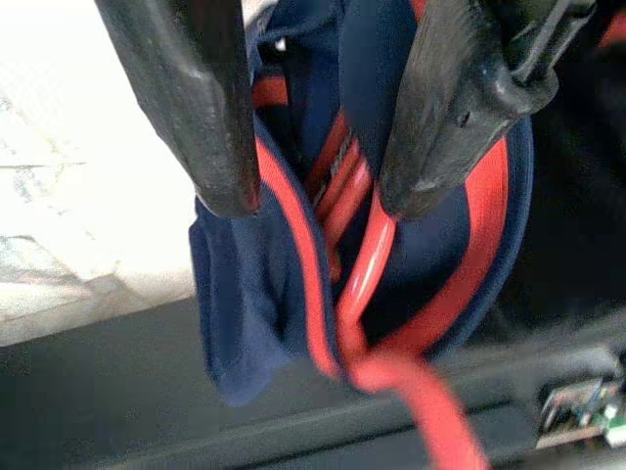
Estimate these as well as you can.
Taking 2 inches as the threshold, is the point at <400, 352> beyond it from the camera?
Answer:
Yes.
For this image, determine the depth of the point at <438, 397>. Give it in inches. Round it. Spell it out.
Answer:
Three inches.
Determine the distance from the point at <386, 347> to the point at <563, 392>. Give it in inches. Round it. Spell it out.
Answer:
Twenty-nine inches.
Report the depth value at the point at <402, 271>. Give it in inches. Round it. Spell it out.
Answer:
Four inches.
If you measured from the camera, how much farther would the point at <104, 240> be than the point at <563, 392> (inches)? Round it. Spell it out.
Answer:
Ten inches.
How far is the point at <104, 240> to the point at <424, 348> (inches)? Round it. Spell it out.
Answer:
Thirty-nine inches.
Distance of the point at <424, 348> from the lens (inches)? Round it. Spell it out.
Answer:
Four inches.
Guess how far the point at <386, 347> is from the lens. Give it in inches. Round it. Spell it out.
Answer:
Four inches.
